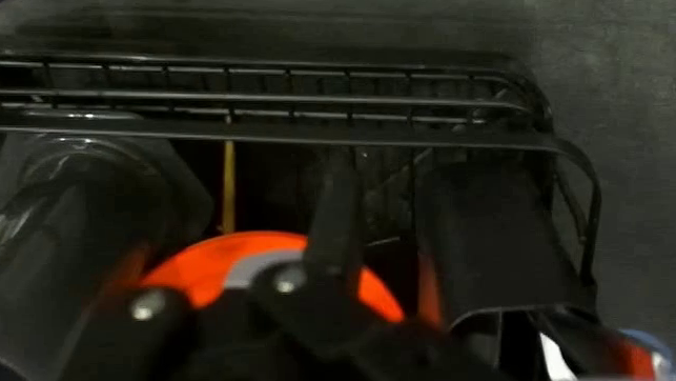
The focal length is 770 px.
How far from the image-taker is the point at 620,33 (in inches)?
13.88

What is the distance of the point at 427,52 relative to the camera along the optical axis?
1.232 feet

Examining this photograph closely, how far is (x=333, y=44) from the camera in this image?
383mm

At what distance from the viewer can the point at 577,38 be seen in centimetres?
35.8

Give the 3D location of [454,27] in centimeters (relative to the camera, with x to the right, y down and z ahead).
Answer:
(5.7, -7.9, 36.6)

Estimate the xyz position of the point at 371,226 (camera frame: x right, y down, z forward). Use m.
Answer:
(0.019, 0.019, 0.419)

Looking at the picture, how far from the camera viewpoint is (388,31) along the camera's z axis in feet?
1.224

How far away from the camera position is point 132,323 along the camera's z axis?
10.7 cm

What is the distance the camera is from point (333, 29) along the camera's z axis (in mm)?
378

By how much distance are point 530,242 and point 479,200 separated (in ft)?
0.110

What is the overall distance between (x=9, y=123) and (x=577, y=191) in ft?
0.900

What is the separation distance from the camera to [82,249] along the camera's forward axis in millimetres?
335

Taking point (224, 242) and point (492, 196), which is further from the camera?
point (224, 242)

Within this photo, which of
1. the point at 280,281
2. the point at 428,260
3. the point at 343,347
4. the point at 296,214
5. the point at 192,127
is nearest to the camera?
the point at 343,347

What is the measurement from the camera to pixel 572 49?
0.362 meters

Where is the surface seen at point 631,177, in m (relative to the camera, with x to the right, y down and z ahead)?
(0.156, -0.006, 0.397)

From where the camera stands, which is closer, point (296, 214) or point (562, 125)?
point (562, 125)

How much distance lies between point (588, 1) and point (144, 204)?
0.745 feet

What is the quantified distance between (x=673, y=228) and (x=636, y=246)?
0.075 feet

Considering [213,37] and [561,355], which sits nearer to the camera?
[561,355]

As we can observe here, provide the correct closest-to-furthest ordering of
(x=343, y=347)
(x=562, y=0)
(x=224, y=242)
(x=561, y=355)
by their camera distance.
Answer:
(x=343, y=347)
(x=561, y=355)
(x=562, y=0)
(x=224, y=242)

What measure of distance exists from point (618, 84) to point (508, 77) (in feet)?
0.260
